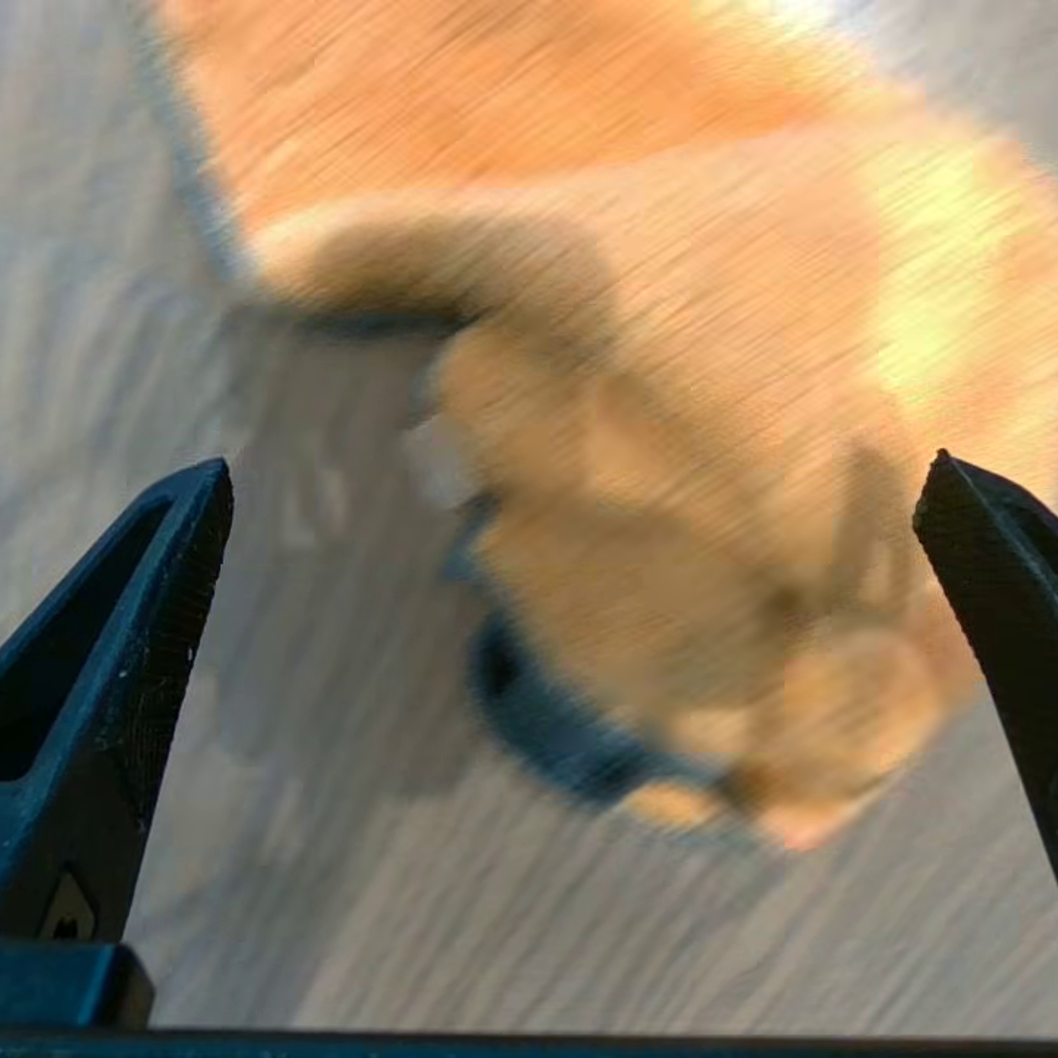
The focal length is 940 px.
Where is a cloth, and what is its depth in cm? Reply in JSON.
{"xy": [760, 266], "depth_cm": 13.8}
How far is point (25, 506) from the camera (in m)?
0.20
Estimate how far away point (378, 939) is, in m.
0.23
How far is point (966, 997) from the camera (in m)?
0.23
